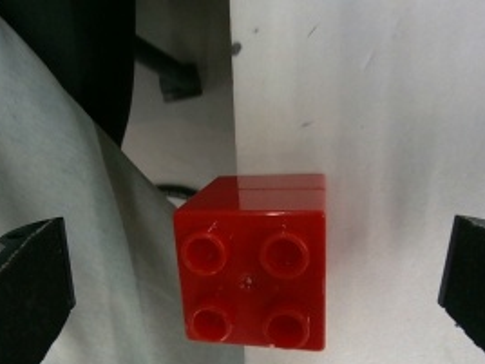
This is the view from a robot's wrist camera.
[request] Does the red block near column 248, row 225 fit in 2.1 inches of space side to side? Reply YES or NO.
[reply] YES
